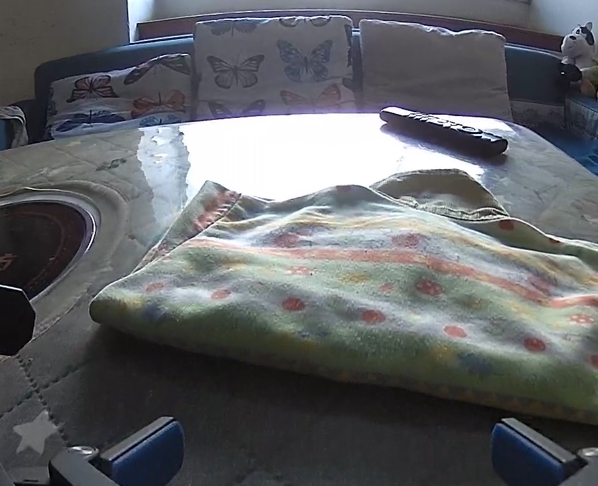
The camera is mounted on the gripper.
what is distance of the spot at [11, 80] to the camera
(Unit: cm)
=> Around 187.9 cm
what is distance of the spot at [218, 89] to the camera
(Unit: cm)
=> Around 174.5 cm
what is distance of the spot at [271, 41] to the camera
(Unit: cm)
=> Around 170.1 cm
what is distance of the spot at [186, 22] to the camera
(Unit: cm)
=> Around 202.2 cm
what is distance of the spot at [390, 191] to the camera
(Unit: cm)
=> Around 34.3 cm
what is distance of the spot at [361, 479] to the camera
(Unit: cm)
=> Around 15.6 cm
